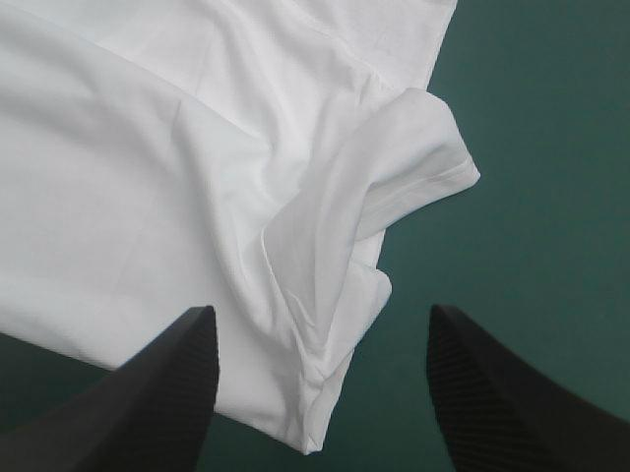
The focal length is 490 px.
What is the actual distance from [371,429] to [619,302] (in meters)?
0.178

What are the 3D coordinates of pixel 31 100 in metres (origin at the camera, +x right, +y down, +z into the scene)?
(-0.187, -0.074, 0.325)

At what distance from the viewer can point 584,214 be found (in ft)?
1.055

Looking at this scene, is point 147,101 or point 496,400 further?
point 147,101

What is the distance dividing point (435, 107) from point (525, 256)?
0.113m

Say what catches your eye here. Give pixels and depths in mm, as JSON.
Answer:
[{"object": "T-shirt", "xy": [394, 167], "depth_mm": 292}]

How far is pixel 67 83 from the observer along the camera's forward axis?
321mm

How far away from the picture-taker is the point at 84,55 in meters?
0.319

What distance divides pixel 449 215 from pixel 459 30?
0.129 m

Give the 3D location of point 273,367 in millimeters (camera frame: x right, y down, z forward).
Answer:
(-26, 98, 308)

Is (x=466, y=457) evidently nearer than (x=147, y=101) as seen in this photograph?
Yes

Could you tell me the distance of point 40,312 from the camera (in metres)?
0.314

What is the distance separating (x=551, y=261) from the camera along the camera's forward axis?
1.044 ft

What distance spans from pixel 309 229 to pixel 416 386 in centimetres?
12.5

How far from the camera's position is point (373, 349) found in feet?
1.025

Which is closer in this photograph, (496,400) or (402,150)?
(496,400)

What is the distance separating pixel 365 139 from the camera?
300 millimetres

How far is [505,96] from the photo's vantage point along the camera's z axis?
1.088 feet
